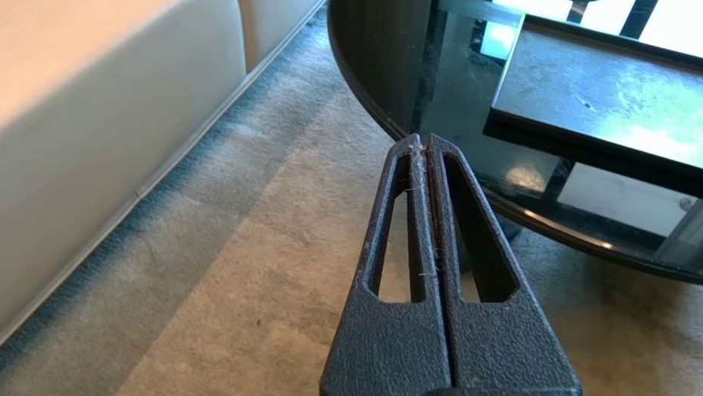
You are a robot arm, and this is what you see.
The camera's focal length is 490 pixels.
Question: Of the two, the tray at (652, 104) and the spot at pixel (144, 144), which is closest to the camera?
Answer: tray at (652, 104)

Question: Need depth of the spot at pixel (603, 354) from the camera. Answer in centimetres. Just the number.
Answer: 84.3

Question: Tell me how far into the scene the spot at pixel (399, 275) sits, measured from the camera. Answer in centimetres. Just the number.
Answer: 92.9

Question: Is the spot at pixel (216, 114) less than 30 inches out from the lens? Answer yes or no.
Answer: No.

